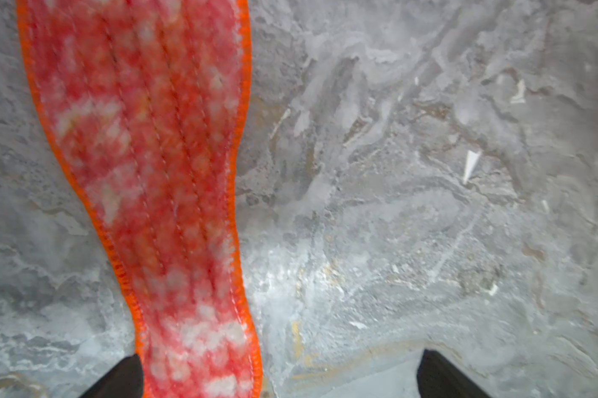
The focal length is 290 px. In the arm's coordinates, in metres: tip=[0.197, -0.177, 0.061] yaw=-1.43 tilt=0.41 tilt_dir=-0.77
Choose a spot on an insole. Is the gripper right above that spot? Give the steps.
Insole: at (136, 36)
Spot straight below the gripper: (250, 297)
Offset right in the picture ≈ -0.038 m
Offset up in the picture ≈ 0.101 m
Picture right, in the arm's axes = (cos(yaw), sin(yaw)) = (cos(-1.43), sin(-1.43)) = (0.140, -0.990)
Picture up, in the arm's axes = (-sin(yaw), cos(yaw)) = (0.990, 0.140)
Move = offset right × picture right + offset up × picture up = -0.038 × (0.140, -0.990) + 0.101 × (0.990, 0.140) = (0.095, 0.052) m
Goal = tip + move = (0.197, -0.177) + (0.095, 0.052) = (0.292, -0.125) m
Length of the move = √(0.095² + 0.052²) = 0.108 m
Lined up (within 0.02 m)? 0.108 ≥ 0.02, so no
